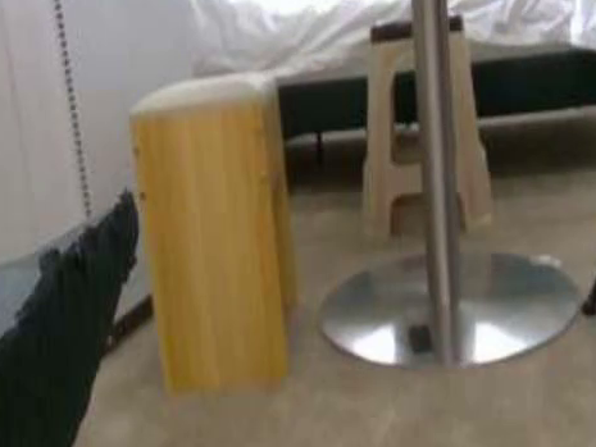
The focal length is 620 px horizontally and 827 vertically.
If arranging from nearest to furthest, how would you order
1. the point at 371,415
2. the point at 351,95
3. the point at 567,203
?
the point at 371,415, the point at 567,203, the point at 351,95

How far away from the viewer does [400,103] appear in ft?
6.539

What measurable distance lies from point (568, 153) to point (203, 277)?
1.811 m

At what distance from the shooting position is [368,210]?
183.5 centimetres

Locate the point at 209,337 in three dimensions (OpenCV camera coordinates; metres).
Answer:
(-0.159, 0.156, 1.153)

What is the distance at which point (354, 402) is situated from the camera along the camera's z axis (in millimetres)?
1042

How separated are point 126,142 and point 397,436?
2.717 feet

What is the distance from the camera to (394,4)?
2151 mm

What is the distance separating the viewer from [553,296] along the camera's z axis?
1.244m

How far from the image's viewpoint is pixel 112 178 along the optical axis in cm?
138.9

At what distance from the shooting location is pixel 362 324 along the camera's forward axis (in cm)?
128.4

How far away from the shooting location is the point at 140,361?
4.348ft

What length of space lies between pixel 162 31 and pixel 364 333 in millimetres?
796

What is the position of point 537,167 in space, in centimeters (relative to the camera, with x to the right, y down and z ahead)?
(90.7, -16.1, 227.4)

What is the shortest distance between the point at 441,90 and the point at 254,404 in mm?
585

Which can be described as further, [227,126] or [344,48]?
[344,48]

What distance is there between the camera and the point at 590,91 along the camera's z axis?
208.4 centimetres

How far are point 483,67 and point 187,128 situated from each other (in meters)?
1.437

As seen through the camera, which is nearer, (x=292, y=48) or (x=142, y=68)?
(x=142, y=68)

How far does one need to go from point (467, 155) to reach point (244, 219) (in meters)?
0.865

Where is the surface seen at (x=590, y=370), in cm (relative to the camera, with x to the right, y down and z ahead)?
(49.1, 18.5, 100.2)

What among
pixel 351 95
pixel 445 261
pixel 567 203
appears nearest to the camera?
pixel 445 261
